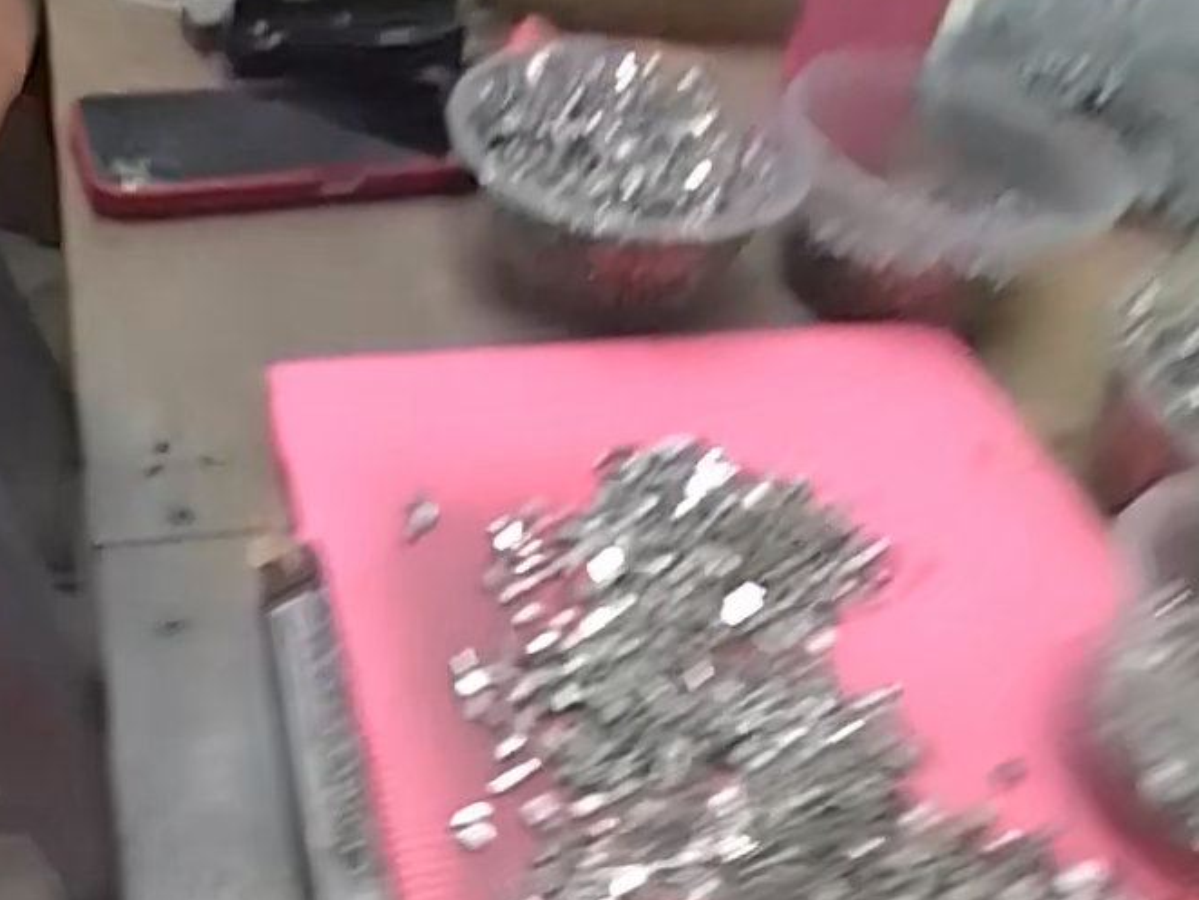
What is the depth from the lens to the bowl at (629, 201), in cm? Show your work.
Opposite edges: (453, 155), (807, 157)
Physical size across the line of sight ≈ 13.9 cm
Size in the image = √((807 − 453)² + (157 − 155)²) = 354 px
Focal length ≈ 1190 px
Depth = focal length × physical size ÷ size in the image = 1190 × 13.9 ÷ 354 = 46.7 cm
